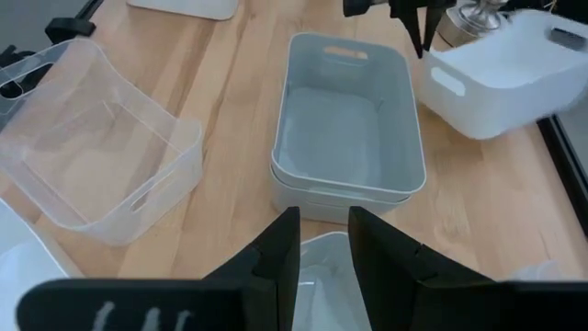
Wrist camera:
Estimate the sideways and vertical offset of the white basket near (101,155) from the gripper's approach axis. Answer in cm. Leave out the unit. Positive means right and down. (-22.9, 4.8)
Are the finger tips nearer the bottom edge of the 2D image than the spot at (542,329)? no
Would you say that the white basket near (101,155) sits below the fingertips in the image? no
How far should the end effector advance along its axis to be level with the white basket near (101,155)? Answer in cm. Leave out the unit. 21.8
